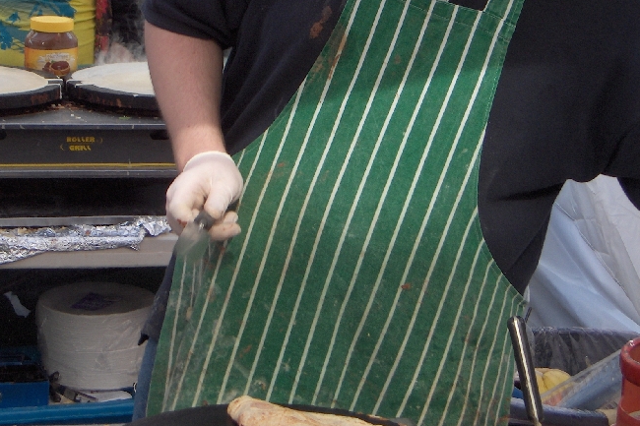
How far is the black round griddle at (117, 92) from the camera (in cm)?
270.9
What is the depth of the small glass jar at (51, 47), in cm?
298.0
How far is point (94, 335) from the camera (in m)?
3.057
